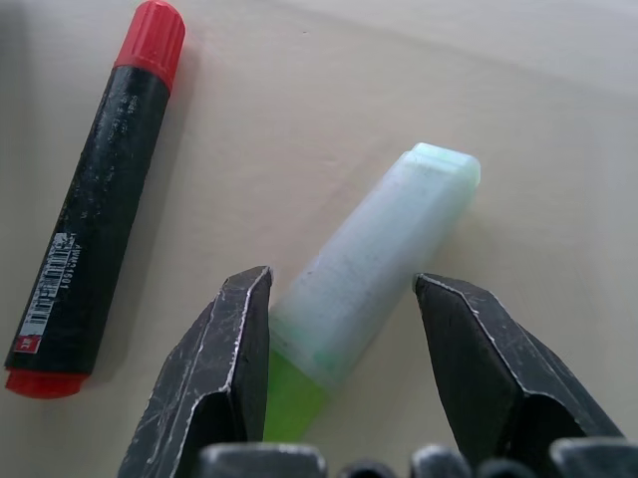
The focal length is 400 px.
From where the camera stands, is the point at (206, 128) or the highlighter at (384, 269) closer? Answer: the highlighter at (384, 269)
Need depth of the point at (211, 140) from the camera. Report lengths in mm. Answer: about 128 millimeters
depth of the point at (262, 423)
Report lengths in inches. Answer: about 2.9 inches
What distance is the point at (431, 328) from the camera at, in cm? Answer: about 8.8 centimeters
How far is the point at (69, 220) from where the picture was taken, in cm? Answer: about 10.1 centimeters
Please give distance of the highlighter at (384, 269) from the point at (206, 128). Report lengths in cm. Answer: about 7.5 centimeters
